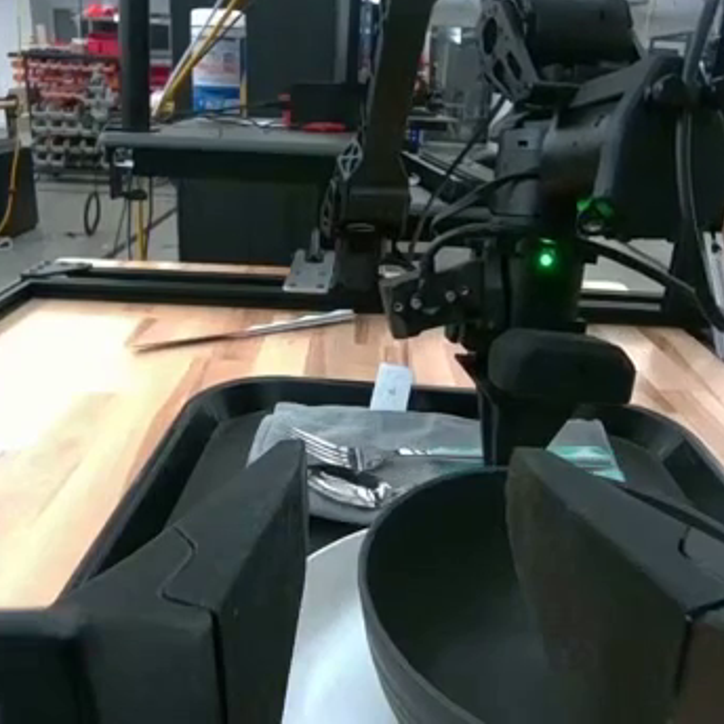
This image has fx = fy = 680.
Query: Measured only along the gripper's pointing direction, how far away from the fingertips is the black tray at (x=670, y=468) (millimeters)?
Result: approximately 327 millimeters
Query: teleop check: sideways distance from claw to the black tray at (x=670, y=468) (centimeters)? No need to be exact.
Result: 22 centimeters right
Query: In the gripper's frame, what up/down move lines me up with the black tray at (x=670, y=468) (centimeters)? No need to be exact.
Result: 18 centimeters down
